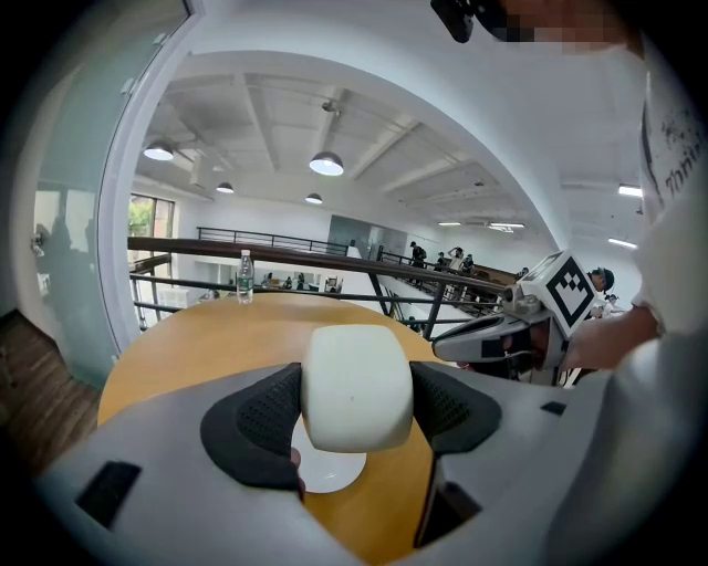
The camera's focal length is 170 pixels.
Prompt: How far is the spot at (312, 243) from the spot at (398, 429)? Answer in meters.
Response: Around 6.480m.

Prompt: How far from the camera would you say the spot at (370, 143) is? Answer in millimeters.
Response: Somewhere near 3621mm.

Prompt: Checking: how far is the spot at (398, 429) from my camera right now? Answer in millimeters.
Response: Depth: 63mm.

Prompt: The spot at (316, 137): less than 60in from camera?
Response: Nope

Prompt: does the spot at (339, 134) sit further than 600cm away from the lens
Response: Nope

